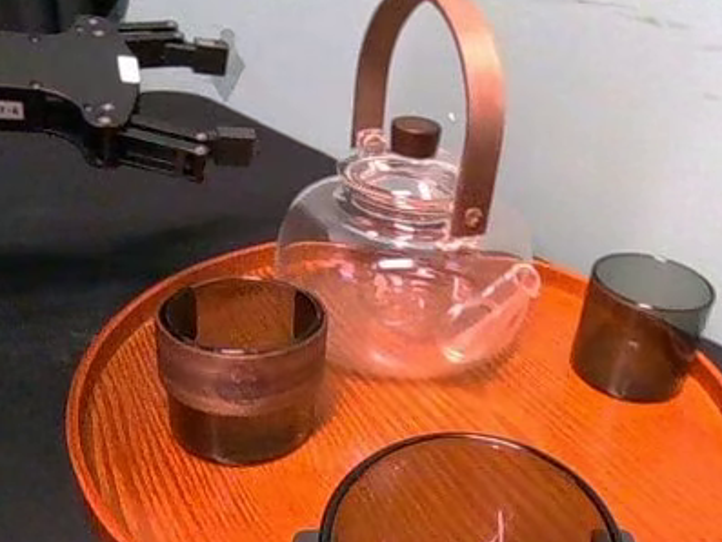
Operator: Which of point (x=526, y=390) and point (x=126, y=240) is at the front, depth-wise?
Robot: point (x=526, y=390)
Operator: Let me know whether the tray at (x=681, y=475) is farther from the camera than 20 centimetres.
Robot: yes
Operator: What is the distance between the camera and point (x=166, y=180)?
Robot: 62.9 centimetres
Operator: 100 centimetres: is point (x=557, y=166) farther than that from the camera?
Robot: no
